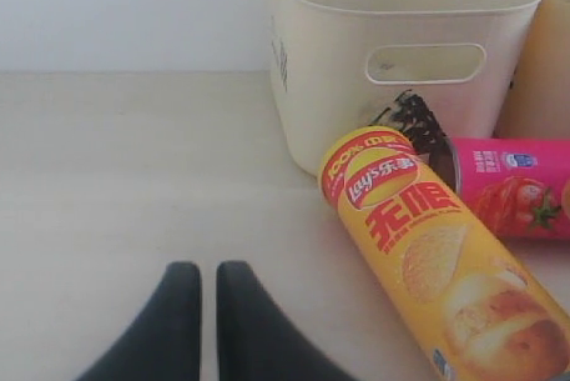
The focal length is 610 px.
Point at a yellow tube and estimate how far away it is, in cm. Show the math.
Position in the image: (450, 291)
Opposite edges: (408, 328), (514, 258)
Size in the image = √((514 − 408)² + (328 − 258)²) = 127 px
True size ≈ 6.5 cm
Distance = focal length × true size ÷ size in the image = 610 × 6.5 ÷ 127 = 31.2 cm
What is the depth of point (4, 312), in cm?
38.7
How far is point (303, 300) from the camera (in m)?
0.392
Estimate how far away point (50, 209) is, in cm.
47.9
